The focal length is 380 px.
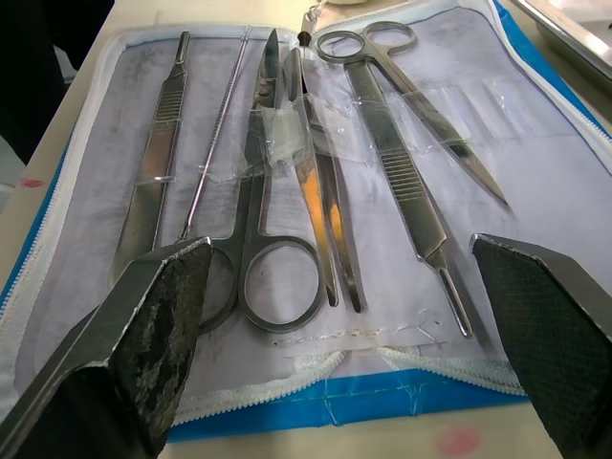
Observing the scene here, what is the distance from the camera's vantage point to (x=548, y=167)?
11.3 centimetres

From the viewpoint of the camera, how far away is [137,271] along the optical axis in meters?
0.070

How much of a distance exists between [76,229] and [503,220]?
0.399 ft

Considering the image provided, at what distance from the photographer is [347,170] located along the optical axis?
0.384 feet

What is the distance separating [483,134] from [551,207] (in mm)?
34

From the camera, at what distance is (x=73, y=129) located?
0.137 metres

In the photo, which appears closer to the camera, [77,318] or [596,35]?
[77,318]

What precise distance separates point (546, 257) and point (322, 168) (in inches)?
2.58

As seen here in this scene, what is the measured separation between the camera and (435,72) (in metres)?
0.150

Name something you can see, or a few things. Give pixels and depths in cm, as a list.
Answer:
- instruments (314, 196): 11.2 cm

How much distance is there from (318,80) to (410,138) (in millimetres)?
46

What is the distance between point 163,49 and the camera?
0.167 meters

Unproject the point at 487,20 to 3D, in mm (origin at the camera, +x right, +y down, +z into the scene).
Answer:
(82, -91, 164)

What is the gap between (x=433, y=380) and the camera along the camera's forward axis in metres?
0.081

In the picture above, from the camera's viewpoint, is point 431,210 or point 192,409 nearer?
point 192,409

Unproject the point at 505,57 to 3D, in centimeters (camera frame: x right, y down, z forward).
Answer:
(8.2, -6.8, 14.9)

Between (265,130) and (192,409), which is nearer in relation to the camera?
(192,409)

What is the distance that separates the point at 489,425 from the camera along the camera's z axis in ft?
0.246
